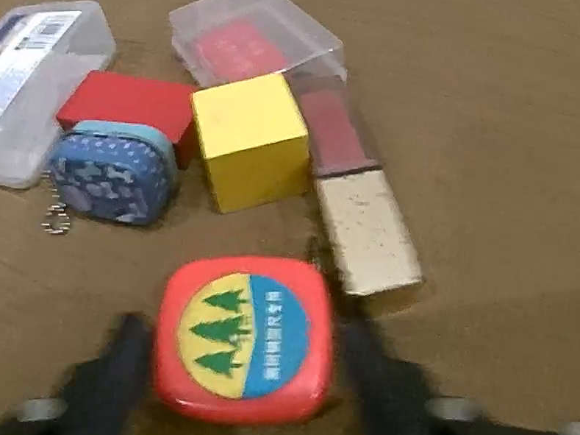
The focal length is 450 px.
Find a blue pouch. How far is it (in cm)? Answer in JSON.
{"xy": [115, 171], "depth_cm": 13.0}
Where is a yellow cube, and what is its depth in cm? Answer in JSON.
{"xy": [253, 138], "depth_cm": 12.6}
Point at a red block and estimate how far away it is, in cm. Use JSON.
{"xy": [106, 95], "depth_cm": 16.6}
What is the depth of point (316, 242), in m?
0.136
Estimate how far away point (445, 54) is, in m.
0.180
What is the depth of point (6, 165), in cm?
16.1
